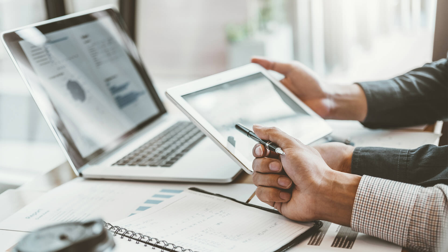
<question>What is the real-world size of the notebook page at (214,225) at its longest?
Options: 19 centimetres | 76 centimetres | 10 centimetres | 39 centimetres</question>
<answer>19 centimetres</answer>
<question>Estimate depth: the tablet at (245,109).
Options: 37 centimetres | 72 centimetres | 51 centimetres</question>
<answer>72 centimetres</answer>
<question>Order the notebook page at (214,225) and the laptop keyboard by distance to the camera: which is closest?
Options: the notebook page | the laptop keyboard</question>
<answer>the notebook page</answer>
